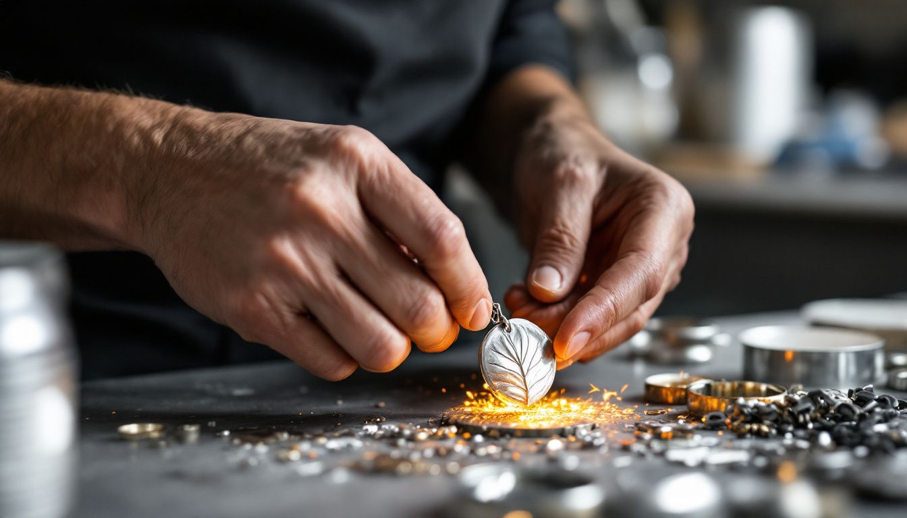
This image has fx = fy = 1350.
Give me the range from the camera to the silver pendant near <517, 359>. Approximately 19.1 inches.
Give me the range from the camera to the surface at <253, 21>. Approximately 23.8 inches.
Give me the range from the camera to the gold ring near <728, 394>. Approximately 19.6 inches.
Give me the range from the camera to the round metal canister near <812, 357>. Approximately 20.0 inches.
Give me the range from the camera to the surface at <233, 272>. Approximately 17.5 inches.
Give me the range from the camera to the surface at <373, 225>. Approximately 17.8 inches.
